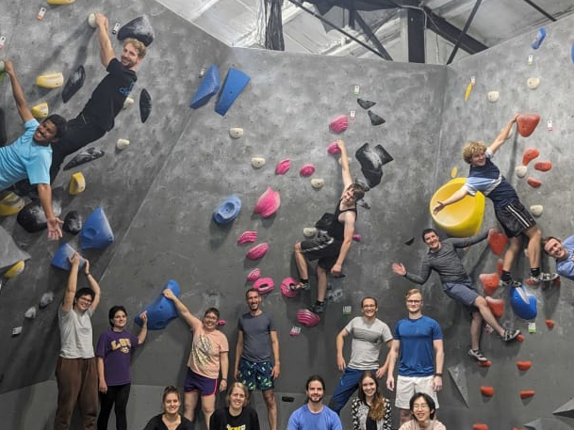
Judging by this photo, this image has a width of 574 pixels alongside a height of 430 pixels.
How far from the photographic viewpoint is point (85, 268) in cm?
588

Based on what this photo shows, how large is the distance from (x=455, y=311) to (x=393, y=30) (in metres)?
3.94

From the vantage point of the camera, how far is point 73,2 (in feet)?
14.9

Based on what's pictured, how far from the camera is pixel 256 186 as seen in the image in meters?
6.47

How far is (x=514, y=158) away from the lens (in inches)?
238

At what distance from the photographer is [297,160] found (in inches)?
257

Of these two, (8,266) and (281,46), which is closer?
(8,266)

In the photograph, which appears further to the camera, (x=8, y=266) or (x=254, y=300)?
(x=254, y=300)

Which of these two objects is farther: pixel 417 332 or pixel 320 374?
pixel 320 374

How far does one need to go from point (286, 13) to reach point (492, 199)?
4.74 meters

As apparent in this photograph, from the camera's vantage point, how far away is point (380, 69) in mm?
6651

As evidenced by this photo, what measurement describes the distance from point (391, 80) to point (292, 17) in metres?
3.53

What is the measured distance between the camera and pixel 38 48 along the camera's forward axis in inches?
178

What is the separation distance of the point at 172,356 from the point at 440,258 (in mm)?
2298

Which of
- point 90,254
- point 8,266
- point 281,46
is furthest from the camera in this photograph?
point 281,46

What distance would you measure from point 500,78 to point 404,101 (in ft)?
2.84

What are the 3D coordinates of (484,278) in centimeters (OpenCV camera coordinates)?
(154, 49, 618)

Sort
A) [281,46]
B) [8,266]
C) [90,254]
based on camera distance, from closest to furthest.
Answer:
[8,266], [90,254], [281,46]

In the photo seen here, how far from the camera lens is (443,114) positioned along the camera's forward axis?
6.81 m

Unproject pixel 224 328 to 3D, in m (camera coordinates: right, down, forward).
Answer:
(-0.50, 0.93, 6.57)

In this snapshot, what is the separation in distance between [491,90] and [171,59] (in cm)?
254

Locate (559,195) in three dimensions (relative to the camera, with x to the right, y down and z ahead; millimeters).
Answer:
(1954, -142, 5674)

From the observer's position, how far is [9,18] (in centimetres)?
427
